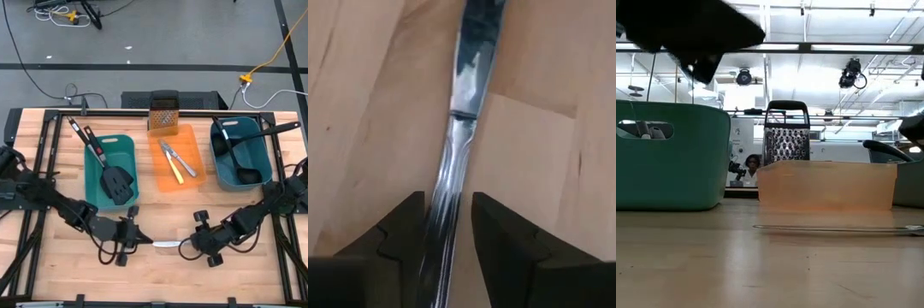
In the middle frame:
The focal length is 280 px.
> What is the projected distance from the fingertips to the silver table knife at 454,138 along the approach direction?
about 0.6 in
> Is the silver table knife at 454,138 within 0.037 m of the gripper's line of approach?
yes
